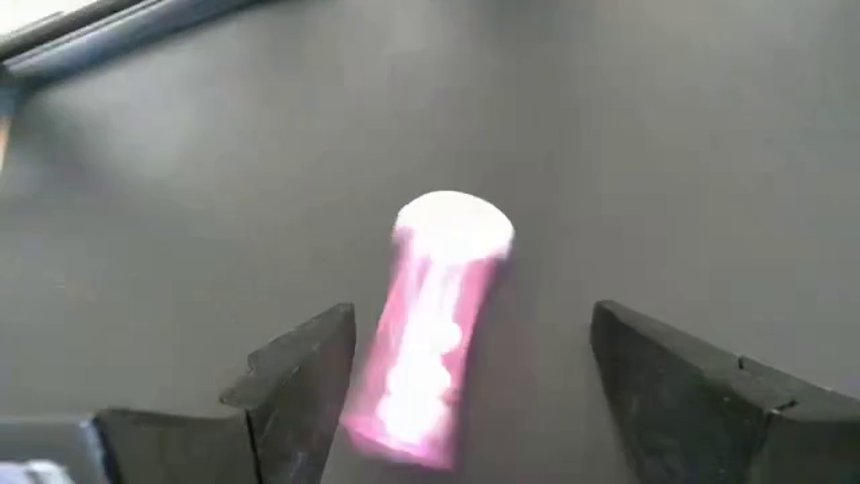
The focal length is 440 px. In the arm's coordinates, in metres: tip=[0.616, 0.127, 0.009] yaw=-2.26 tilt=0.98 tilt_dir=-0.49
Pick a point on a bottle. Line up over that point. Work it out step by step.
Bottle: at (430, 338)
Spot straight below the gripper: (475, 321)
Offset right in the picture ≈ -0.011 m
Offset up in the picture ≈ -0.004 m
Picture right, in the arm's axes = (cos(yaw), sin(yaw)) = (cos(-2.26), sin(-2.26)) = (-0.636, -0.772)
Picture up, in the arm's axes = (-sin(yaw), cos(yaw)) = (0.772, -0.636)
Move = offset right × picture right + offset up × picture up = -0.011 × (-0.636, -0.772) + (-0.004) × (0.772, -0.636) = (0.004, 0.011) m
New position = tip + move = (0.616, 0.127) + (0.004, 0.011) = (0.620, 0.138) m
Length of the move = √(0.004² + 0.011²) = 0.012 m
Already lined up (within 0.02 m)? 0.012 < 0.02, so yes
